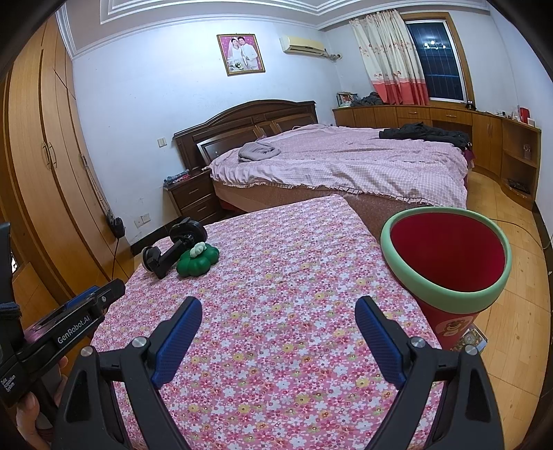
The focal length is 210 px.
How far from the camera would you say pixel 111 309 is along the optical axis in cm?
34.7

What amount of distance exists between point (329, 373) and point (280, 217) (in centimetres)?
38.1

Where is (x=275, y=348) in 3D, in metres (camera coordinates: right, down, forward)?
(-0.002, 0.125, 0.226)

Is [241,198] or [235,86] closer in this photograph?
[241,198]

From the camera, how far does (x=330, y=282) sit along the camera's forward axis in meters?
0.29

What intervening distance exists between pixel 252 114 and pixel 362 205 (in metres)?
2.11

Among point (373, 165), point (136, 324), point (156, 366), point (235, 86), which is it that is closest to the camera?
point (156, 366)

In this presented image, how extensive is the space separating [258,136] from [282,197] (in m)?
1.51

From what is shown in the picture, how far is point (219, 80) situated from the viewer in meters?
1.89

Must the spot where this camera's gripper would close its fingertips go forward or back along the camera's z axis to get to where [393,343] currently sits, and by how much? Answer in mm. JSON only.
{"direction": "back", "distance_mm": 61}

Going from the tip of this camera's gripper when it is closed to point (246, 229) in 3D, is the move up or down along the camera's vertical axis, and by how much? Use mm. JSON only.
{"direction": "up", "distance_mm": 63}

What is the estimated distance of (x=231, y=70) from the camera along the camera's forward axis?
6.229 ft

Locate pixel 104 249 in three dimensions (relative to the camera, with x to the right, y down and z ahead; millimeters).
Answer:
(-1085, 57, 1011)

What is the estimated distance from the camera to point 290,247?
0.39m

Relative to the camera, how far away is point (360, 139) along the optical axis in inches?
59.01

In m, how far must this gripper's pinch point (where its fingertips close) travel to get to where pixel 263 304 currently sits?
0.17

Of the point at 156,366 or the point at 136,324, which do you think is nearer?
the point at 156,366

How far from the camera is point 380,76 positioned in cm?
217.8

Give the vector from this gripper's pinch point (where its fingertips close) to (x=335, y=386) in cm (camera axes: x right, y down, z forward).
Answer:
(5.6, 10.7, 3.8)

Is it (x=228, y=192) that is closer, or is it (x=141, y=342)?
(x=141, y=342)

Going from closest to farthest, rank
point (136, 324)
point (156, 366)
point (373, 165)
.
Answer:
1. point (156, 366)
2. point (136, 324)
3. point (373, 165)

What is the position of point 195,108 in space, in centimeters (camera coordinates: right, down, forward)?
(-89.2, -142.8, 185.9)

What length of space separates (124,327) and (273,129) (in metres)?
2.62

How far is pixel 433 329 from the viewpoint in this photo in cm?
23.3

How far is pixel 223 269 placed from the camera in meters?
0.38

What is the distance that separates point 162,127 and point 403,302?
7.743ft

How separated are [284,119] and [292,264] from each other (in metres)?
2.67
